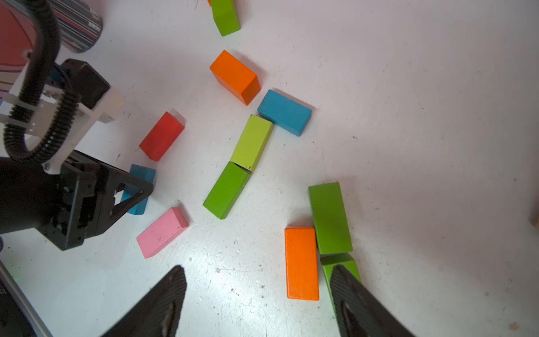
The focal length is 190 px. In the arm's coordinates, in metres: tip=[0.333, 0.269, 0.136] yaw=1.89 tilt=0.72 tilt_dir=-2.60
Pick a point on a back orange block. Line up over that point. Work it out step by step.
Back orange block: at (300, 236)
Where the gripper would land: (283, 243)
Gap right in the image ~ 0.019 m
Gap up in the image ~ 0.010 m
Image right, in the arm's axes = (cos(yaw), sin(yaw)) = (cos(1.89), sin(1.89)) = (-0.314, 0.949)
Image up, in the arm's axes = (-sin(yaw), cos(yaw)) = (-0.949, -0.314)
Move = gap right * image right + gap up * image up = 0.019 * (-0.314, 0.949) + 0.010 * (-0.949, -0.314) = (-0.015, 0.015) m
Goal = tip + move = (0.333, 0.269) + (-0.015, 0.015) = (0.318, 0.284) m
Length of the move = sqrt((-0.015)**2 + 0.015**2) = 0.021 m
Lined up before the move (within 0.02 m)? 0.021 >= 0.02, so no
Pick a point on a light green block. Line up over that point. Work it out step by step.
Light green block: at (257, 131)
Where the gripper would land: (283, 243)
Gap right in the image ~ -0.027 m
Gap up in the image ~ 0.120 m
Image right, in the arm's axes = (cos(yaw), sin(yaw)) = (cos(1.89), sin(1.89)) = (-0.314, 0.949)
Image up, in the arm's axes = (-sin(yaw), cos(yaw)) = (-0.949, -0.314)
Move = gap right * image right + gap up * image up = -0.027 * (-0.314, 0.949) + 0.120 * (-0.949, -0.314) = (-0.105, -0.063) m
Goal = tip + move = (0.333, 0.269) + (-0.105, -0.063) = (0.228, 0.206) m
Length of the move = sqrt((-0.105)**2 + (-0.063)**2) = 0.122 m
Lined up before the move (within 0.02 m)? 0.122 >= 0.02, so no
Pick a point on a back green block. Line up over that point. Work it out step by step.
Back green block: at (330, 221)
Where the gripper would land: (283, 243)
Gap right in the image ~ 0.048 m
Gap up in the image ~ 0.023 m
Image right, in the arm's axes = (cos(yaw), sin(yaw)) = (cos(1.89), sin(1.89)) = (-0.314, 0.949)
Image up, in the arm's axes = (-sin(yaw), cos(yaw)) = (-0.949, -0.314)
Move = gap right * image right + gap up * image up = 0.048 * (-0.314, 0.949) + 0.023 * (-0.949, -0.314) = (-0.037, 0.038) m
Goal = tip + move = (0.333, 0.269) + (-0.037, 0.038) = (0.296, 0.307) m
Length of the move = sqrt((-0.037)**2 + 0.038**2) = 0.053 m
Lined up before the move (within 0.02 m)? 0.053 >= 0.02, so no
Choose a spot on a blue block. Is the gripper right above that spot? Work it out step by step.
Blue block: at (279, 109)
Where the gripper would land: (283, 243)
Gap right in the image ~ 0.001 m
Gap up in the image ~ 0.144 m
Image right, in the arm's axes = (cos(yaw), sin(yaw)) = (cos(1.89), sin(1.89)) = (-0.314, 0.949)
Image up, in the arm's axes = (-sin(yaw), cos(yaw)) = (-0.949, -0.314)
Move = gap right * image right + gap up * image up = 0.001 * (-0.314, 0.949) + 0.144 * (-0.949, -0.314) = (-0.137, -0.044) m
Goal = tip + move = (0.333, 0.269) + (-0.137, -0.044) = (0.196, 0.225) m
Length of the move = sqrt((-0.137)**2 + (-0.044)**2) = 0.144 m
Lined up (within 0.02 m)? 0.144 >= 0.02, so no
